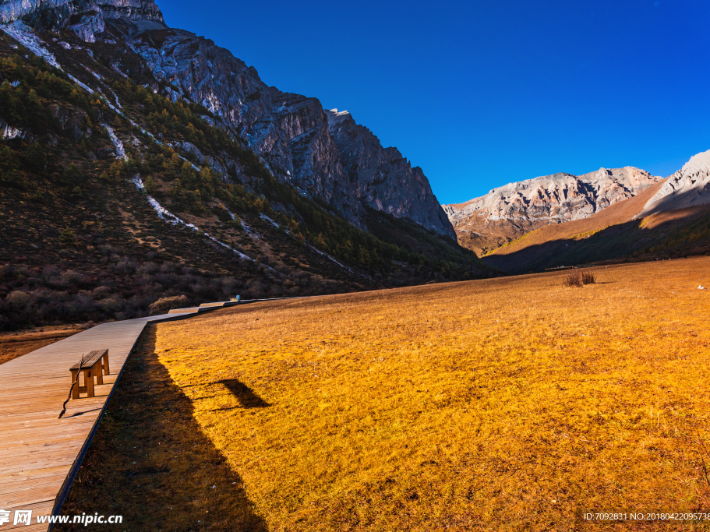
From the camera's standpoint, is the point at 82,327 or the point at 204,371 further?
the point at 82,327

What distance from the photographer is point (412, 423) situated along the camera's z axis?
557 cm

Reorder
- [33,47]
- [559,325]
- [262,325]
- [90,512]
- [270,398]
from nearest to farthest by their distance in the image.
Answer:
[90,512] → [270,398] → [559,325] → [262,325] → [33,47]

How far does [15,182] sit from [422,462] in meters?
63.6

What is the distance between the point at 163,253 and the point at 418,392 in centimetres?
4787

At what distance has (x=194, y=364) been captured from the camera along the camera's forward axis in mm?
10141

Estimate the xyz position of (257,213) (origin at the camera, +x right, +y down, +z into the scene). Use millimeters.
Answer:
(-23031, -12422, 75255)

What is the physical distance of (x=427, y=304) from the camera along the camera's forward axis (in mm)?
20412

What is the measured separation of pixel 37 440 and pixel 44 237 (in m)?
44.6

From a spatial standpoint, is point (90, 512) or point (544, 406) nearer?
point (90, 512)

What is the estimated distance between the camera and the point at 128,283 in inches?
1350

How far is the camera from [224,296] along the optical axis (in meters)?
40.0

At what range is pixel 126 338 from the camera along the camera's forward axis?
13625 mm

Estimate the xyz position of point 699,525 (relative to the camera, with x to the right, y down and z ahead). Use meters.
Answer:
(3.20, 2.42, 2.95)

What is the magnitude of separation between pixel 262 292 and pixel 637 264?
4691 cm

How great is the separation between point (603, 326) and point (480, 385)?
6.64m

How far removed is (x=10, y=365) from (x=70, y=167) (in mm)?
61796

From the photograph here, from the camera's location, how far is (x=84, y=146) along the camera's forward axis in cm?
6220

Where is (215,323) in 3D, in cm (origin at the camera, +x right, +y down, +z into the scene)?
(-834, 346, 1906)

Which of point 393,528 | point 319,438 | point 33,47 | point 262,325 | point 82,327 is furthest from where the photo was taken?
point 33,47

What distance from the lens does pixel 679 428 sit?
449cm

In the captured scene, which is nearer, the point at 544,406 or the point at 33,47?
the point at 544,406

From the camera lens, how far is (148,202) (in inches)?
2283
